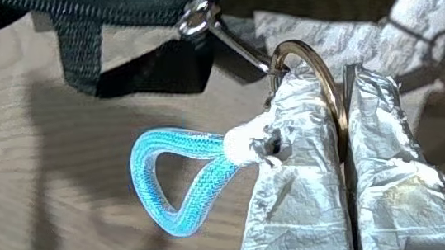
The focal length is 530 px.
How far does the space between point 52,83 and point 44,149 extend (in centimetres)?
4.9

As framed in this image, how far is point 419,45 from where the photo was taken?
274 millimetres

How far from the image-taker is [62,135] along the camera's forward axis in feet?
1.27

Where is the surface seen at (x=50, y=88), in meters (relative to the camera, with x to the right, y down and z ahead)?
(-0.115, -0.025, 0.380)

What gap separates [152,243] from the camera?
0.38m

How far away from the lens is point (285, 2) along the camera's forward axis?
11.74 inches

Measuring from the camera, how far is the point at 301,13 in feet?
0.97

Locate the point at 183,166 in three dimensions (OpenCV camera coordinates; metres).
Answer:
(-0.026, 0.028, 0.365)

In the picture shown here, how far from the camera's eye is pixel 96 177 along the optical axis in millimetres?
384

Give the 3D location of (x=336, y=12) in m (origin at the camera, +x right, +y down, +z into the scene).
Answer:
(0.063, -0.062, 0.288)

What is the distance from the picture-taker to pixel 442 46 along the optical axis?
0.884 ft

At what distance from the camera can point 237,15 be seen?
31.2 centimetres

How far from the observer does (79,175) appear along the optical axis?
1.278ft
